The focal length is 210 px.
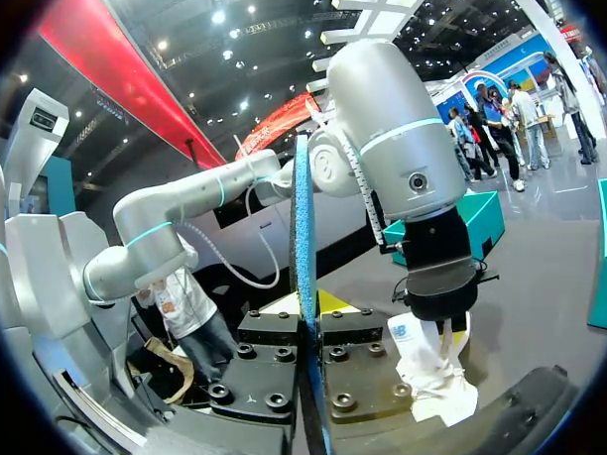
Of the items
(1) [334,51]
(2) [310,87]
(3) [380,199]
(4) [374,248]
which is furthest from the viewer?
(2) [310,87]

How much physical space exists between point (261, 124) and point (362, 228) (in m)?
5.821

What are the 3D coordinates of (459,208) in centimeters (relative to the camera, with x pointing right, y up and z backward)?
(59.5, 6.3, -64.1)

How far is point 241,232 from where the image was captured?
2600 mm

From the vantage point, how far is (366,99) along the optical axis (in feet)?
0.506

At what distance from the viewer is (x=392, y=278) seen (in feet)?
2.245

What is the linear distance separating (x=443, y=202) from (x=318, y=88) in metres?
8.129

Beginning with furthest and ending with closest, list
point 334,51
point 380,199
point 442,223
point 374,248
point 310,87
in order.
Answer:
point 310,87
point 334,51
point 374,248
point 380,199
point 442,223

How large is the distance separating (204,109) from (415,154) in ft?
23.349

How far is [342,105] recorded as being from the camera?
7.01 inches

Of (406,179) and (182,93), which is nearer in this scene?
(406,179)

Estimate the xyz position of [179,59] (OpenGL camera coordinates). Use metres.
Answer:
(-3.291, 4.233, -3.391)

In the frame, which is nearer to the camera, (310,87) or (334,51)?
(334,51)

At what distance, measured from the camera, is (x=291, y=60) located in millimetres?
5031

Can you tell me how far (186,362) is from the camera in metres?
1.355

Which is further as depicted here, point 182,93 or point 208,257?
point 182,93

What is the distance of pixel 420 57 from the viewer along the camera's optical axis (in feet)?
17.547

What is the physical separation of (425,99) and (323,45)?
727.3cm

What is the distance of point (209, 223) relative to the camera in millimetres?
2545

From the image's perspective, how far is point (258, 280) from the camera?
2.671m

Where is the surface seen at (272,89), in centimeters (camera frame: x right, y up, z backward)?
(-108.9, 459.1, -591.7)

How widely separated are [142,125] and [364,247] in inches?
262.11

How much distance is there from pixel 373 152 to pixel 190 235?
280.9cm
